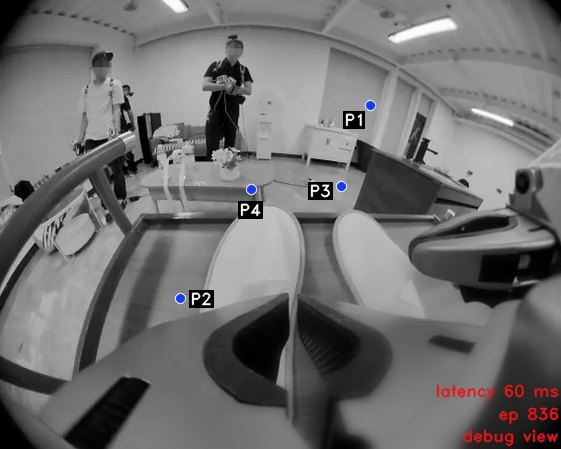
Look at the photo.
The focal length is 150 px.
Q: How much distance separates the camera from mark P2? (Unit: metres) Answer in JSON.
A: {"result_m": 0.14}
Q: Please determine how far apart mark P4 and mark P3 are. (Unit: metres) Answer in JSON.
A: {"result_m": 1.73}
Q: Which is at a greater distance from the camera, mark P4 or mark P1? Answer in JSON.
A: {"result": "mark P1"}
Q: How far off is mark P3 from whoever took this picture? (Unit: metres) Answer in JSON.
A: {"result_m": 2.15}
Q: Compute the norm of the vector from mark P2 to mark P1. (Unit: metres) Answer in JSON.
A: {"result_m": 4.27}
